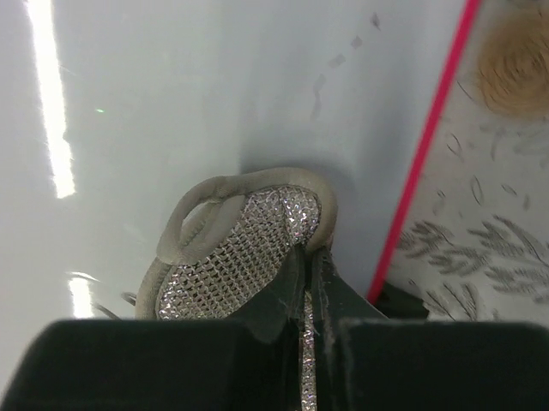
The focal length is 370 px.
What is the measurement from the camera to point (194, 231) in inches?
6.15

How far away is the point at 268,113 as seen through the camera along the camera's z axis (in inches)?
7.81

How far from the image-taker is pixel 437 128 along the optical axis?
0.171 metres

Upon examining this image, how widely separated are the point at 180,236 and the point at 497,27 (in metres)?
0.162

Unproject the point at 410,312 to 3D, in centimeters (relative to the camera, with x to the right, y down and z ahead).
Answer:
(6.7, 5.3, 17.6)

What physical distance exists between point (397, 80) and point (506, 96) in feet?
0.160

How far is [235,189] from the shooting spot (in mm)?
157

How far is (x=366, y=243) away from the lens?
0.658 feet

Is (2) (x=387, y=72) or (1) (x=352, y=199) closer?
(2) (x=387, y=72)

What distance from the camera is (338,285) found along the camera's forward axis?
0.330ft

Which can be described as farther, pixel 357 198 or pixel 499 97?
pixel 357 198

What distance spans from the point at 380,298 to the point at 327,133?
0.298 ft

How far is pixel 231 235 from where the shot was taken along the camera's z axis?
0.151 metres

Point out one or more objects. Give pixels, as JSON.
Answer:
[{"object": "silver mesh cloth", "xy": [241, 244]}]

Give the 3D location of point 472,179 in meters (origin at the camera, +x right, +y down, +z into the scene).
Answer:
(0.093, -0.012, 0.166)

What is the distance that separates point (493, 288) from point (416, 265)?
3.8 centimetres

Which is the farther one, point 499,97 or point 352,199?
point 352,199

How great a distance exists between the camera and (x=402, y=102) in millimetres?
176
